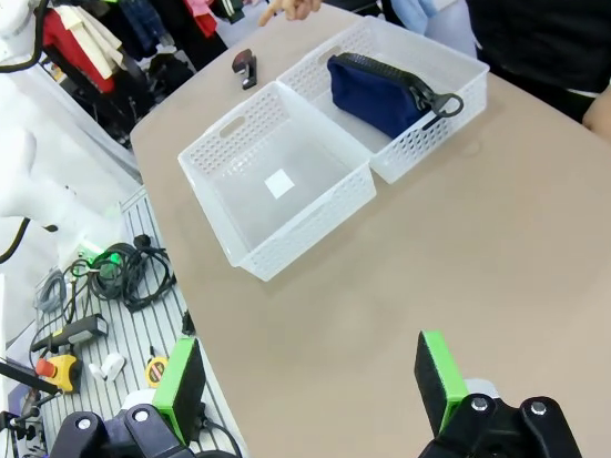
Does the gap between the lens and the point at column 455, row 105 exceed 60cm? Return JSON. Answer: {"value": false}
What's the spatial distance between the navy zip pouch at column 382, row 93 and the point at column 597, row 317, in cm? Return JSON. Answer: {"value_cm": 39.9}
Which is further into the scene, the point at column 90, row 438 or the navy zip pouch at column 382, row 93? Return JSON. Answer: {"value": "navy zip pouch at column 382, row 93"}
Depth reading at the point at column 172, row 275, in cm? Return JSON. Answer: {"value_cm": 81.5}
